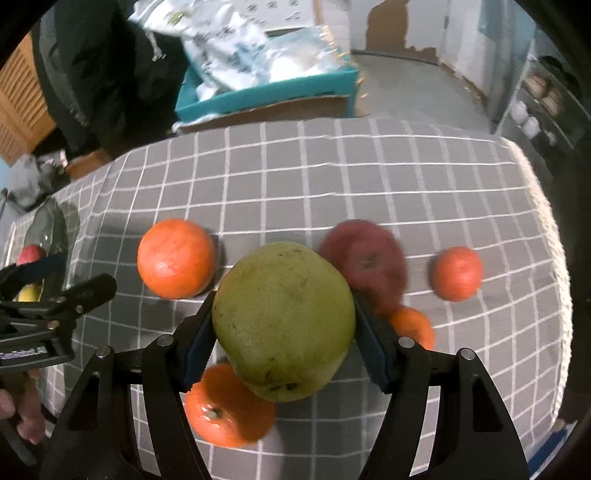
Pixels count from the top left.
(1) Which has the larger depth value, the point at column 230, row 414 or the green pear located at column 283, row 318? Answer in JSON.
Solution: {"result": "point at column 230, row 414"}
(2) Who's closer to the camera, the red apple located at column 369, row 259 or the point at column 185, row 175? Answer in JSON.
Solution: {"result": "red apple located at column 369, row 259"}
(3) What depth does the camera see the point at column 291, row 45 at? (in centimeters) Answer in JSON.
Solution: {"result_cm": 31.7}
